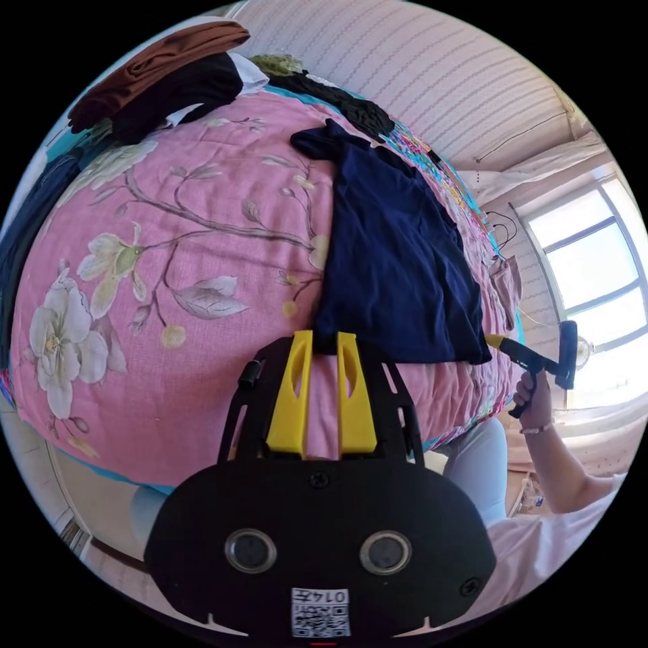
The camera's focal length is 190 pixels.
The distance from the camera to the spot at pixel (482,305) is 14.8 inches.
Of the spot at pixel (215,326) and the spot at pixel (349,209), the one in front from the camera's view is the spot at pixel (215,326).
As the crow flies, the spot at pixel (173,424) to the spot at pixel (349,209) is 10.5 inches.
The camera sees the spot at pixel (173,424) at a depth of 3.8 inches.
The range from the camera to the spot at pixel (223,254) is 5.1 inches.
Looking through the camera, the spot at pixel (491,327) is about 15.1 inches away.
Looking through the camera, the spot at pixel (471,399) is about 10.8 inches away.
